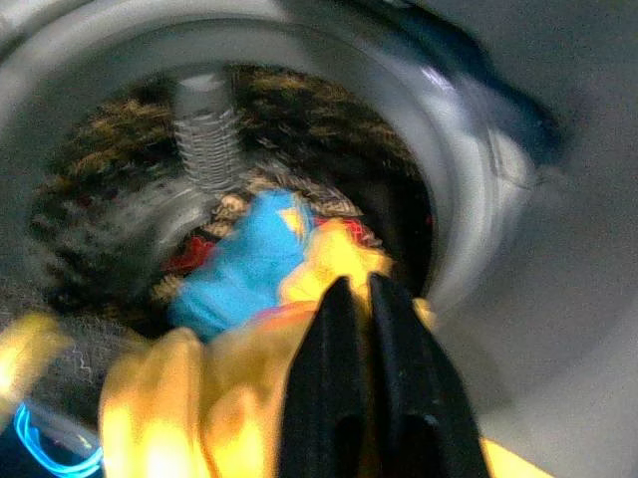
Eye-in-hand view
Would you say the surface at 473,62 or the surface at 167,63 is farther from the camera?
surface at 167,63
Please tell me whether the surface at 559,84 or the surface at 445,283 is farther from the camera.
surface at 445,283
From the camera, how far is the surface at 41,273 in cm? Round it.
41
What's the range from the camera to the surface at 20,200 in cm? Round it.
35
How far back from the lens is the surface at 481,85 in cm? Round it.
30
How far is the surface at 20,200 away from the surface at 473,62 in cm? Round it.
39
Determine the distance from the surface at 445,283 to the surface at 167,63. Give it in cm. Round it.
32
